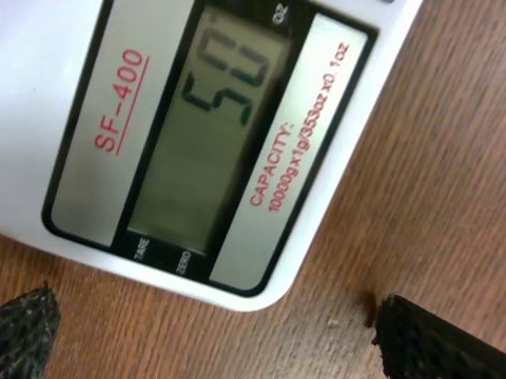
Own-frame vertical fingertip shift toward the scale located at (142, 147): up
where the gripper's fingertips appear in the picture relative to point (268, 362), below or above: above
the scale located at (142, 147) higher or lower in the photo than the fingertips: higher
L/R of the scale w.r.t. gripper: left
